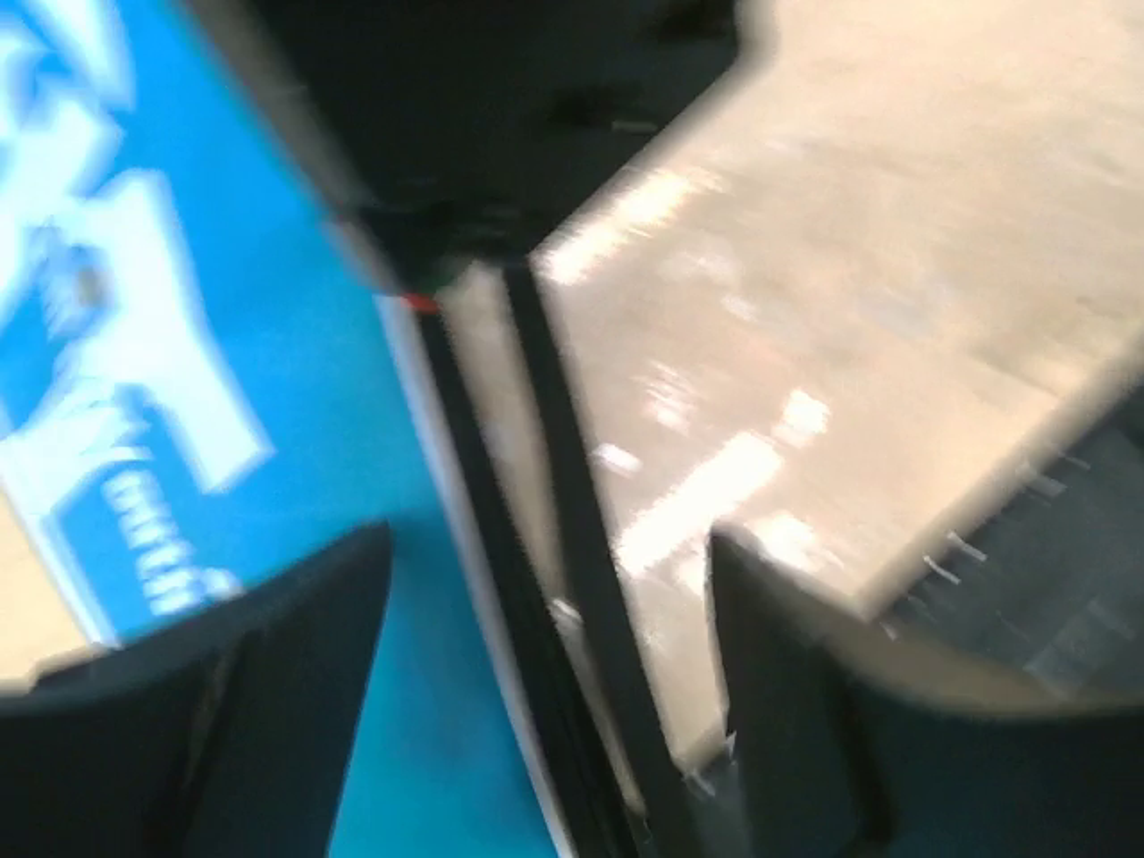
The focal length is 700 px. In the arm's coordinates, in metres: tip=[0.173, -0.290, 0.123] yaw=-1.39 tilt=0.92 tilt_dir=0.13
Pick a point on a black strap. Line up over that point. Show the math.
Black strap: at (585, 549)
Where the gripper would land: (535, 523)
Offset right in the picture ~ 0.019 m
Offset up in the picture ~ -0.009 m
Picture right, in the arm's axes = (cos(yaw), sin(yaw)) = (cos(-1.39), sin(-1.39)) = (0.180, -0.984)
Picture up, in the arm's axes = (-sin(yaw), cos(yaw)) = (0.984, 0.180)
Move = offset right * picture right + offset up * picture up = 0.019 * (0.180, -0.984) + (-0.009) * (0.984, 0.180) = (-0.005, -0.020) m
Target = tip + move = (0.173, -0.290) + (-0.005, -0.020) = (0.168, -0.310) m
Length of the move = sqrt((-0.005)**2 + (-0.020)**2) = 0.021 m
Lined up to begin with (within 0.02 m)? 0.021 >= 0.02, so no
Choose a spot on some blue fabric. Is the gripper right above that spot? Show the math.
Blue fabric: at (165, 481)
Where the gripper would land: (535, 523)
Offset right in the picture ~ -0.096 m
Offset up in the picture ~ 0.014 m
Picture right, in the arm's axes = (cos(yaw), sin(yaw)) = (cos(-1.39), sin(-1.39)) = (0.180, -0.984)
Picture up, in the arm's axes = (-sin(yaw), cos(yaw)) = (0.984, 0.180)
Move = offset right * picture right + offset up * picture up = -0.096 * (0.180, -0.984) + 0.014 * (0.984, 0.180) = (-0.004, 0.097) m
Target = tip + move = (0.173, -0.290) + (-0.004, 0.097) = (0.169, -0.193) m
Length of the move = sqrt((-0.004)**2 + 0.097**2) = 0.097 m
Lined up (within 0.02 m)? 0.097 >= 0.02, so no
